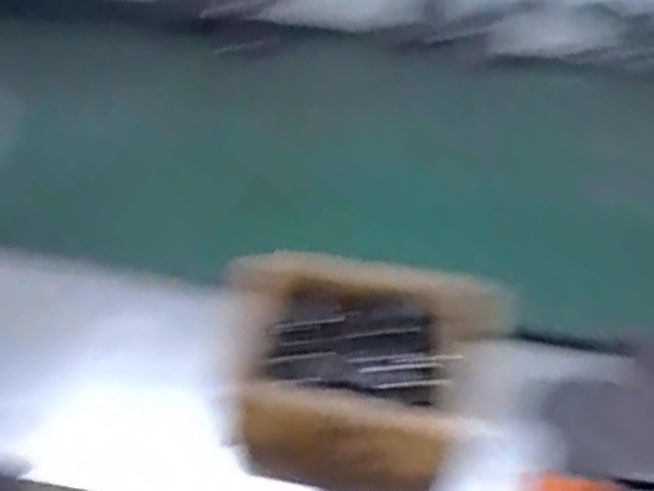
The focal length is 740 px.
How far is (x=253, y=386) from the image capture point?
19.52 inches

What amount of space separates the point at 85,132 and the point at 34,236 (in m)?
0.144

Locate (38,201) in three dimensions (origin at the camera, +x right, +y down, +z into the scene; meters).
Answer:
(-0.346, -0.053, 0.881)

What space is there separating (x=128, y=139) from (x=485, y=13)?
597 millimetres

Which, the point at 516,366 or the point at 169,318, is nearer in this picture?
the point at 516,366

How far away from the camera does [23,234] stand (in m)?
0.880

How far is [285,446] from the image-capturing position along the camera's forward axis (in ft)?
1.696

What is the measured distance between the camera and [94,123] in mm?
902

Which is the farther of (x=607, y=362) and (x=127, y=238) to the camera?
(x=127, y=238)

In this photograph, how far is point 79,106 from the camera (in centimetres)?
86.7

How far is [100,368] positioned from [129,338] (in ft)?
0.150

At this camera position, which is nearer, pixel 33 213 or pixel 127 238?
pixel 33 213

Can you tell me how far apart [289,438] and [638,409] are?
1.169ft

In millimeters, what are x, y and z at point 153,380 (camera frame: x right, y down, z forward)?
(-194, 151, 822)

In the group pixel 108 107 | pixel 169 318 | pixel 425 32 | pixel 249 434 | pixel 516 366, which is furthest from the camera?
pixel 425 32

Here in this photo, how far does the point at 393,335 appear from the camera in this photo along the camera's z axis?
56.5 cm

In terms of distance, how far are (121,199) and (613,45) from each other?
0.733 meters

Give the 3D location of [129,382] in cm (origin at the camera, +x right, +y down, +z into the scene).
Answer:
(-21.8, 15.1, 81.0)

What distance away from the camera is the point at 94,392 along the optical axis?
0.802 meters

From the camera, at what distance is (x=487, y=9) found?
3.897 feet

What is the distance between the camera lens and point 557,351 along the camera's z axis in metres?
0.634

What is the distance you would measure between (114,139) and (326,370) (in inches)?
21.97

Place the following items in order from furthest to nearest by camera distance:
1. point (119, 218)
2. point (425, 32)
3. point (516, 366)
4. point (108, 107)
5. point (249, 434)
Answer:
point (425, 32), point (119, 218), point (108, 107), point (516, 366), point (249, 434)
